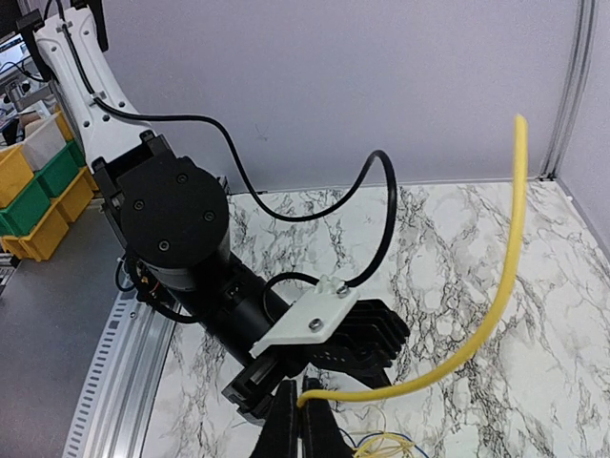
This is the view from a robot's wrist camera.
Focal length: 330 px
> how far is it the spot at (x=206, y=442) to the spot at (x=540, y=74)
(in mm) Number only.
793
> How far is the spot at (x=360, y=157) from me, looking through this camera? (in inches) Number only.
25.0
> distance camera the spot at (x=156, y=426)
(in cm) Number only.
32.5
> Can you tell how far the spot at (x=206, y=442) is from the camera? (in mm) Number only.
309
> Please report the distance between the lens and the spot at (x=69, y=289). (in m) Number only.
0.513
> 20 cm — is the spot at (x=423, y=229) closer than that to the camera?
no
